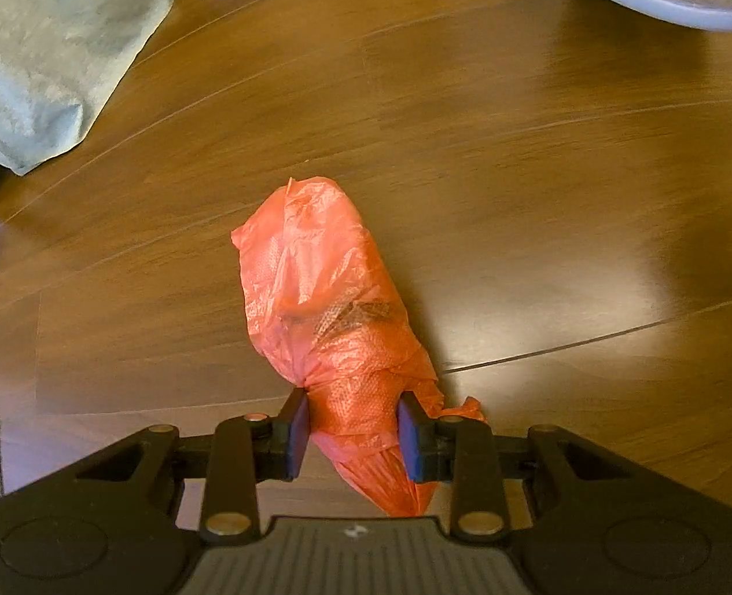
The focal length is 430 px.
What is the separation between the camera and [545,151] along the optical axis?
23.0cm

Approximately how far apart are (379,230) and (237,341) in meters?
0.109

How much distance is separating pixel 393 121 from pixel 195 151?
167 millimetres

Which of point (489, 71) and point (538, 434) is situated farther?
point (489, 71)

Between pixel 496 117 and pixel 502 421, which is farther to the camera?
pixel 496 117

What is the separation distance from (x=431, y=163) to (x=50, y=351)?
0.367 metres

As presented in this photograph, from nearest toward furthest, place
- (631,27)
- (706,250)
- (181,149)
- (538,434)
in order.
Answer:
(538,434)
(706,250)
(631,27)
(181,149)

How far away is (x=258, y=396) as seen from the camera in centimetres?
24.5

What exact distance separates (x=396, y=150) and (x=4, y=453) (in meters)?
0.493

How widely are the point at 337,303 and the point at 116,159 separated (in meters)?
0.358

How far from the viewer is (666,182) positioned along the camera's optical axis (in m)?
0.202

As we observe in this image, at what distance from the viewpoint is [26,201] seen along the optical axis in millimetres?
430

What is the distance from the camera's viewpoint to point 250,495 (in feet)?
0.227

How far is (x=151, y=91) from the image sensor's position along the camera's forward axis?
38.5 cm

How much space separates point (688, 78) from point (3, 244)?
0.747m

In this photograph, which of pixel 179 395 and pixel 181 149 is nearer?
pixel 179 395

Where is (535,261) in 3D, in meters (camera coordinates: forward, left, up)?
(0.216, -0.089, 0.019)

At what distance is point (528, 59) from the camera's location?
25.2 centimetres

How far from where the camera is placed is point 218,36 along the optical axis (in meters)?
0.375

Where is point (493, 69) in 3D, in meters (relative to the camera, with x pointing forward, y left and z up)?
(0.258, -0.087, 0.156)

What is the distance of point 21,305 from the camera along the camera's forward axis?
369 millimetres

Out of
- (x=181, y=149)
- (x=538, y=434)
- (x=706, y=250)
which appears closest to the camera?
(x=538, y=434)

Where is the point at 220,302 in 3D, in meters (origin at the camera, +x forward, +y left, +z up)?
(0.272, 0.094, -0.003)
